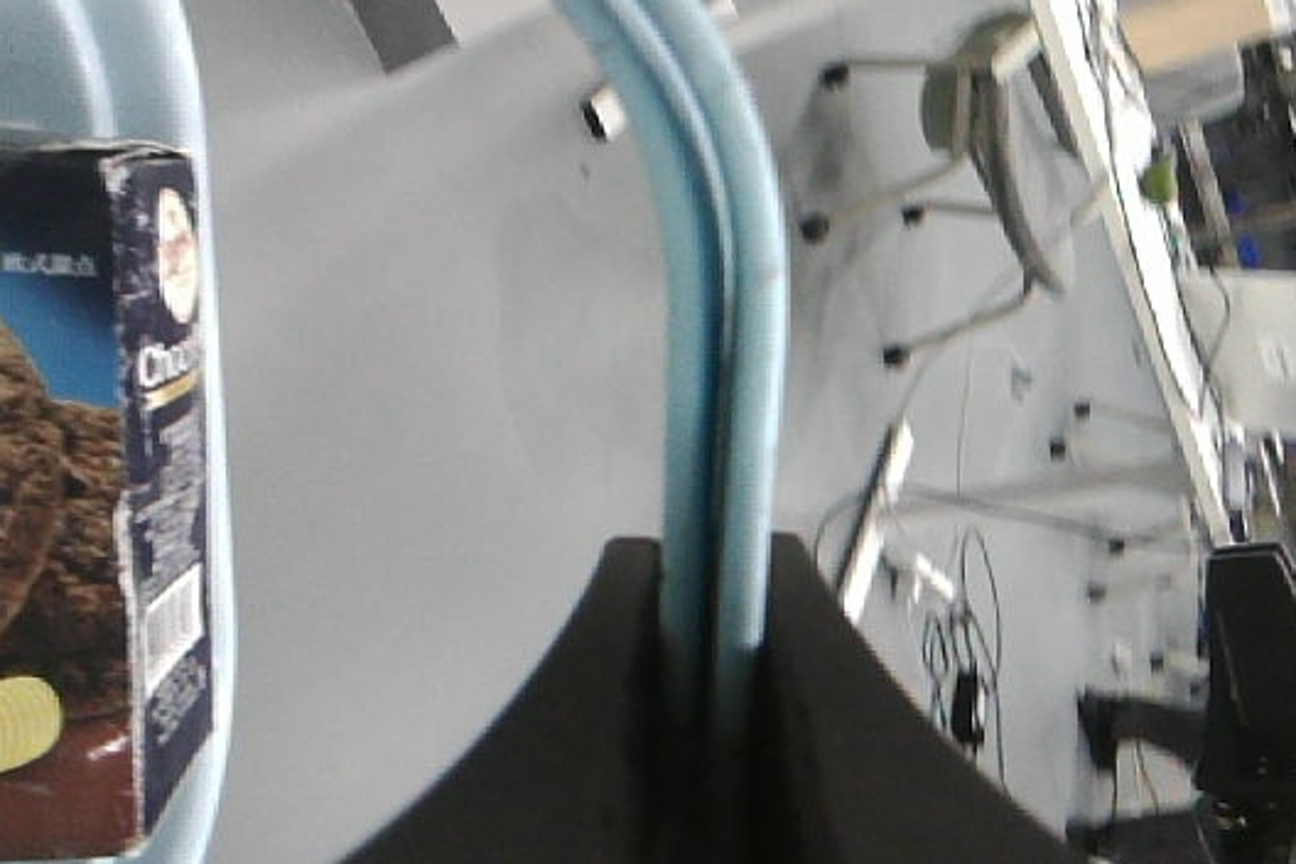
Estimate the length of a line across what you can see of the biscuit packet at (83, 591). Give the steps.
Physical span: about 12.4 cm
Edge pixels: (83, 146), (83, 855)
Apparent span = 855 - 146 = 709 px
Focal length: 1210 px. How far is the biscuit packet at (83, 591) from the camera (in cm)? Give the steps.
Distance from the camera = focal length * physical span / apparent span = 1210 * 12.4 / 709 = 21.2 cm
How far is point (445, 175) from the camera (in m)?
1.52
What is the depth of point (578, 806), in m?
0.07
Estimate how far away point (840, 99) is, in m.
2.66
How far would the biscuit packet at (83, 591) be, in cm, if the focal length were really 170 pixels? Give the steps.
Distance from the camera = focal length * physical span / apparent span = 170 * 12.4 / 709 = 3.0 cm
